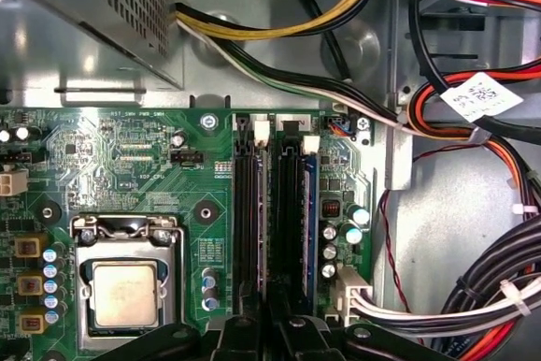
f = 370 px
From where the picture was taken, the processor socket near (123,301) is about 17.4 cm away.
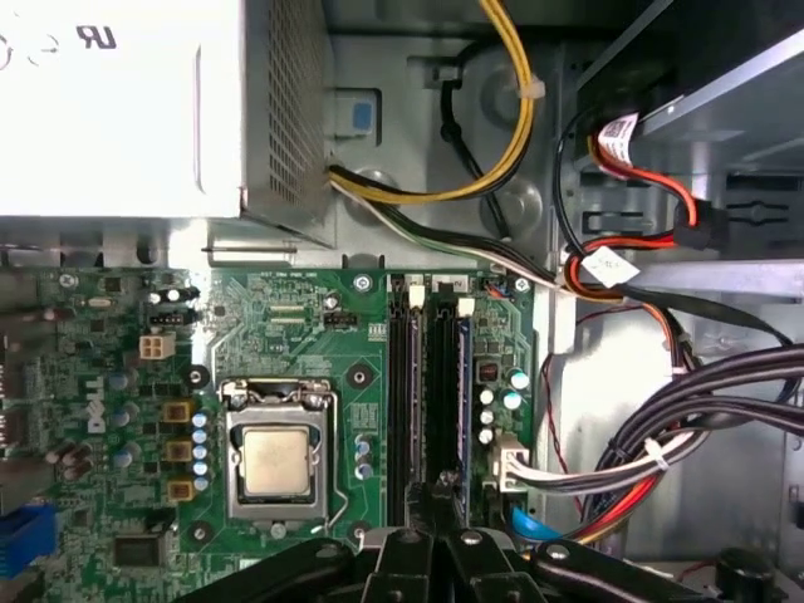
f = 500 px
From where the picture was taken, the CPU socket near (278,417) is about 22.5 cm away.
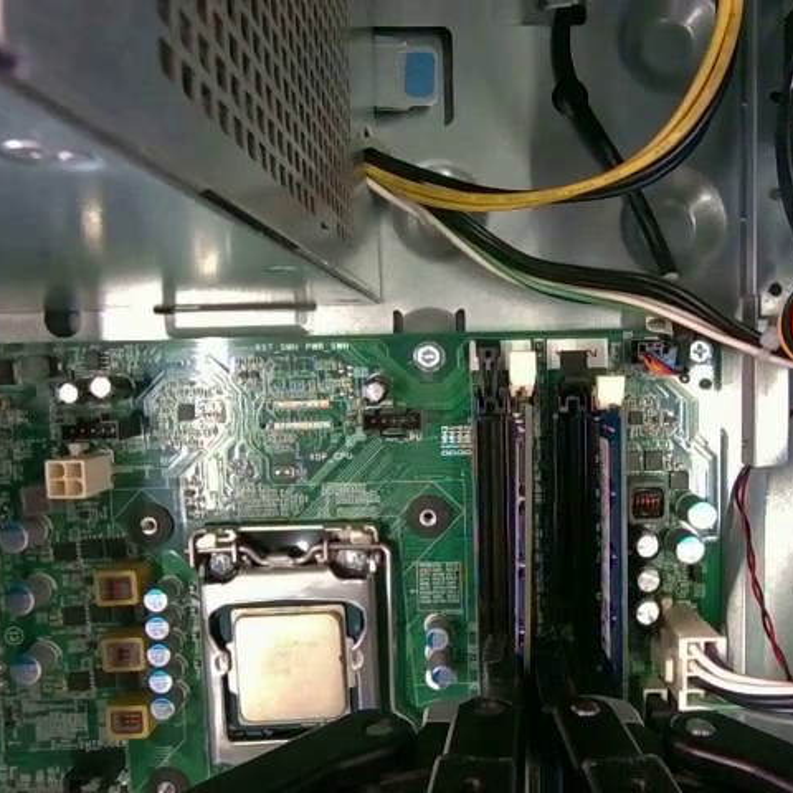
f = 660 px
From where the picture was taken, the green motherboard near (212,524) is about 17.6 cm away.
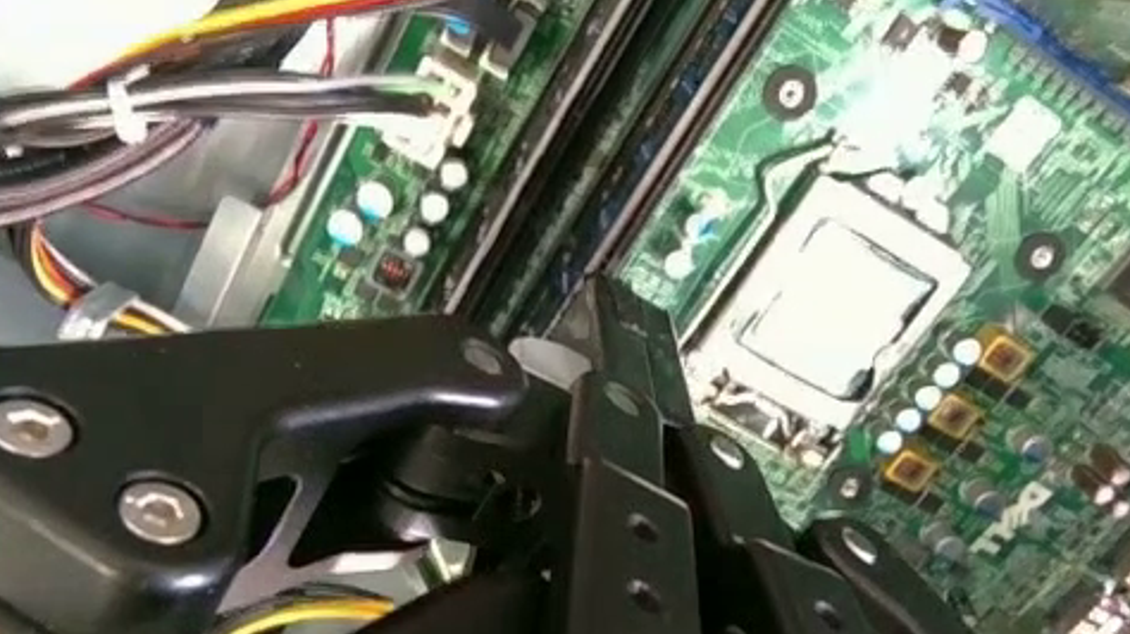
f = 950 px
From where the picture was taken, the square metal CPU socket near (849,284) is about 22.5 cm away.
